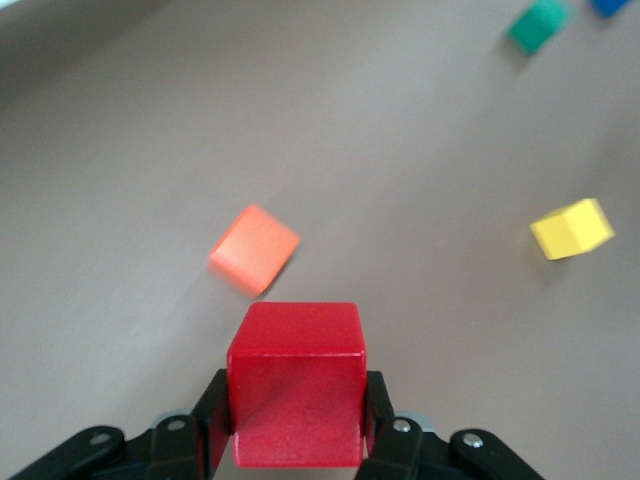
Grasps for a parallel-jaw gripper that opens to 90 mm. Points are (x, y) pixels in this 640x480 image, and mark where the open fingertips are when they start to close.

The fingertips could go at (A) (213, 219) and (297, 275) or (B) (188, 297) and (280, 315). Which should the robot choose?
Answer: A

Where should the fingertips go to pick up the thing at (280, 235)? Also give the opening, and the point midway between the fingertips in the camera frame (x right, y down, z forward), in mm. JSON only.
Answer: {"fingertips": [[215, 230], [285, 279]], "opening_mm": 73, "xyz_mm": [-62, 9, 332]}

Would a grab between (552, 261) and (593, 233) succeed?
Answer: Yes

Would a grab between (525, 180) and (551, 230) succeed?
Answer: No

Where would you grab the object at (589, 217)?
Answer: [[553, 205], [577, 257]]

